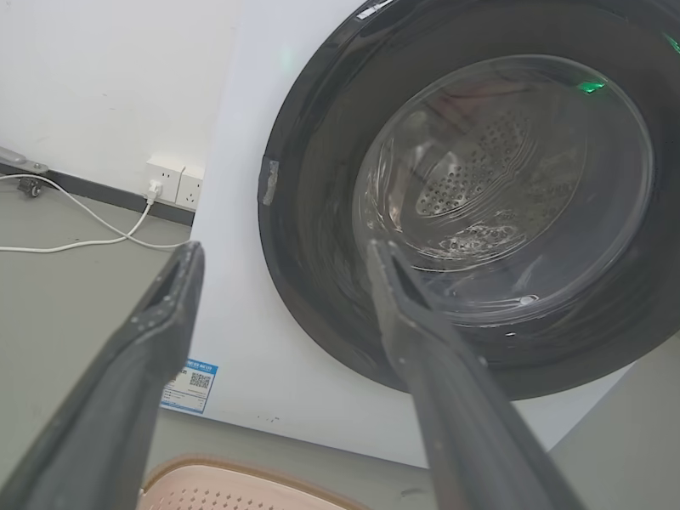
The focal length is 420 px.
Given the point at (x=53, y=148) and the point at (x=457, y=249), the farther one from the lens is the point at (x=53, y=148).
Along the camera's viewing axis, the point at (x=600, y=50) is 0.37 m out.
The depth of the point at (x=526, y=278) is 0.54 m.
